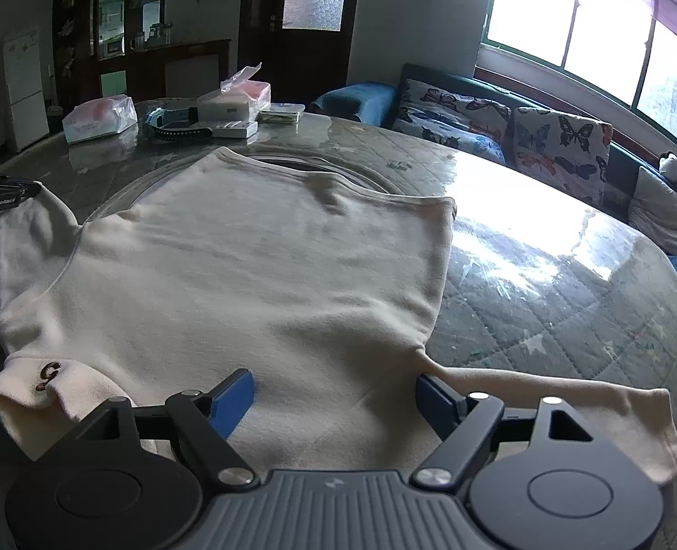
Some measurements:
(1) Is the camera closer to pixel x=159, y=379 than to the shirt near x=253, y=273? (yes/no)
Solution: yes
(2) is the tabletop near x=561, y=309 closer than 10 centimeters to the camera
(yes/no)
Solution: no
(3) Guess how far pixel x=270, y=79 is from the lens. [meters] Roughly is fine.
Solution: 2.25 meters
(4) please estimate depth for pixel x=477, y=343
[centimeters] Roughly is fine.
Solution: 20 centimeters
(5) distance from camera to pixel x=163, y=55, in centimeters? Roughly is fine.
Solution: 179 centimeters
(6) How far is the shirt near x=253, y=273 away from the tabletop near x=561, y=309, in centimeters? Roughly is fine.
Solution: 25 centimeters
